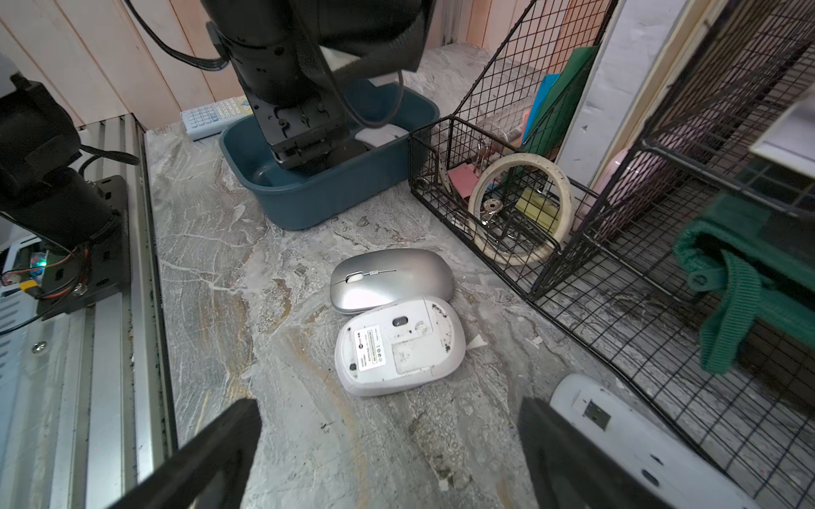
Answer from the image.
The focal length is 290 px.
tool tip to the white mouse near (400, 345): 114 mm.
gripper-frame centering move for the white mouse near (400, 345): Right by 4 mm, down by 63 mm.
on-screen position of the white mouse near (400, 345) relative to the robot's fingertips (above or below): Above.
